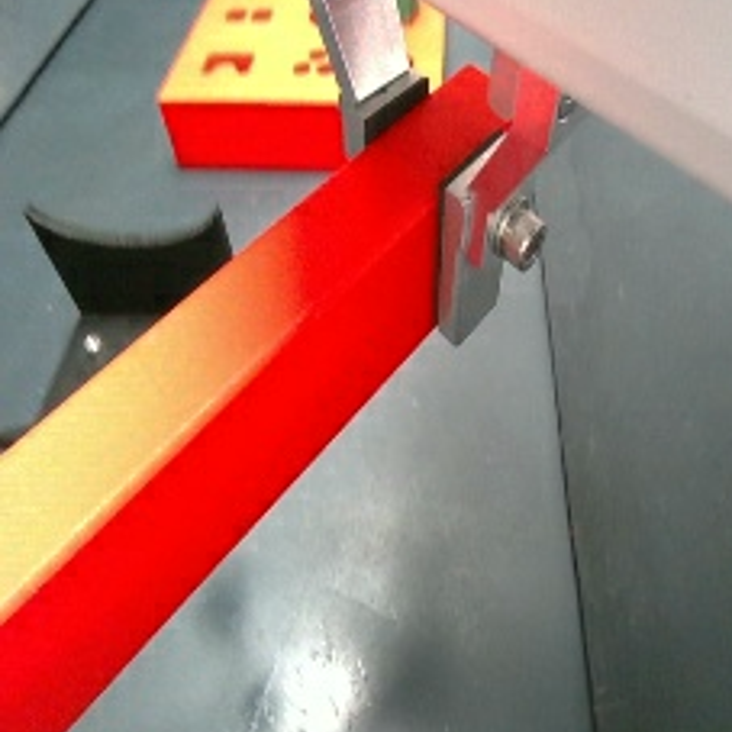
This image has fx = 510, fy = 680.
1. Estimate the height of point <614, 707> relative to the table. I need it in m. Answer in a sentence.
Relative to the table, the height of point <614, 707> is 0.017 meters.
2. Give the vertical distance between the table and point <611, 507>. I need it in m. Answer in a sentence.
Relative to the table, the height of point <611, 507> is 0.026 meters.
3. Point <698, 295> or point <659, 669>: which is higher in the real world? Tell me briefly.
Of point <698, 295> and point <659, 669>, point <698, 295> is higher.
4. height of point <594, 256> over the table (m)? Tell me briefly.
Point <594, 256> is 0.037 meters above the table.
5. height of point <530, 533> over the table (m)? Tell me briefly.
Measured up from the table, point <530, 533> is at 0.000 meters.
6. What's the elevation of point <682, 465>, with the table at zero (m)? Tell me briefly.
Point <682, 465> is 0.055 meters above the table.
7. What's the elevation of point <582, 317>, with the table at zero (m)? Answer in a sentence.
Relative to the table, the height of point <582, 317> is 0.026 meters.
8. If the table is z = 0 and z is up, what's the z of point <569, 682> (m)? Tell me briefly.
Measured up from the table, point <569, 682> is at 0.000 meters.
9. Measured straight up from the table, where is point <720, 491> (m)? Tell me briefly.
Measured up from the table, point <720, 491> is at 0.065 meters.
